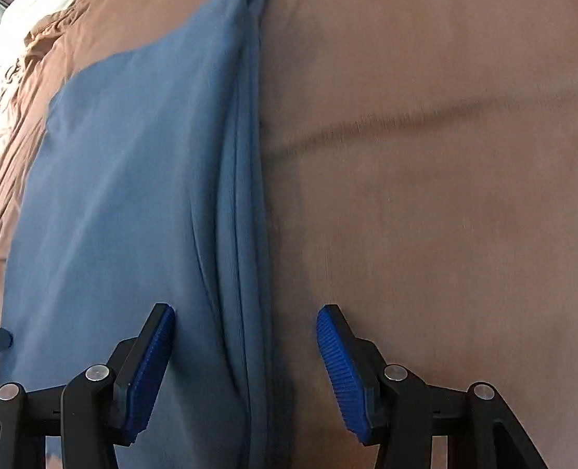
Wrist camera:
**Find the depth of the point at (403,182). (in cm)**
14.3

**Distance of the point at (265,255) from the lens, in cm?**
15.4

**how far between the point at (377,107) and the point at (265,255)
(in cm)**
9.2

**quick q: the point at (279,437) under 20 centimetres from the cam?**
Yes.

**Depth reading at the point at (377,107), in cm?**
15.5

